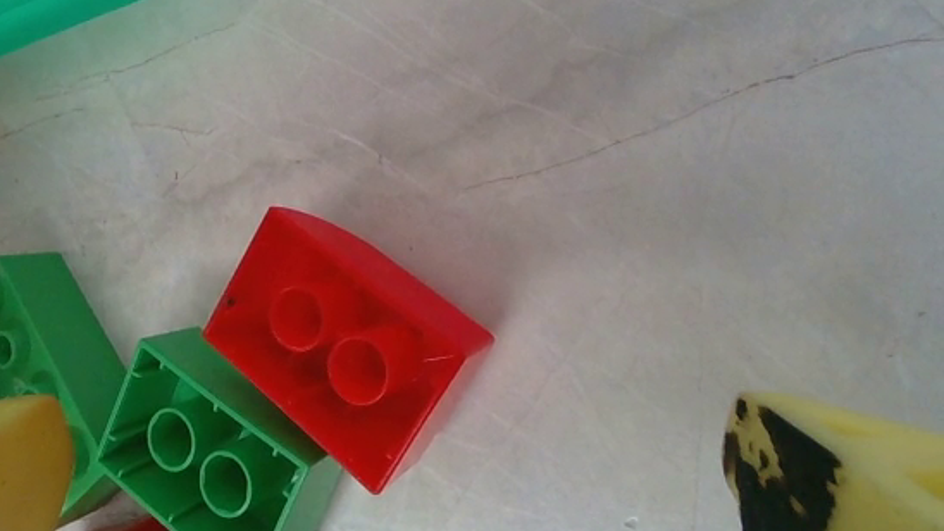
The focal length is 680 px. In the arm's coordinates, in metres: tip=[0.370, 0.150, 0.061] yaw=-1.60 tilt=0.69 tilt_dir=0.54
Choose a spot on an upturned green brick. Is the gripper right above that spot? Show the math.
Upturned green brick: at (212, 457)
Where the gripper would land: (471, 384)
Error right in the image ≈ -0.054 m
Error up in the image ≈ -0.017 m
Image right, in the arm's axes = (cos(yaw), sin(yaw)) = (cos(-1.60), sin(-1.60)) = (-0.029, -1.000)
Image up, in the arm's axes = (-sin(yaw), cos(yaw)) = (1.000, -0.029)
Move = error right × image right + error up × image up = -0.054 × (-0.029, -1.000) + (-0.017) × (1.000, -0.029) = (-0.015, 0.054) m
Goal = tip + move = (0.370, 0.150) + (-0.015, 0.054) = (0.355, 0.204) m
Distance to move = √((-0.015)² + 0.054²) = 0.056 m
Lined up (within 0.02 m)? 0.056 ≥ 0.02, so no
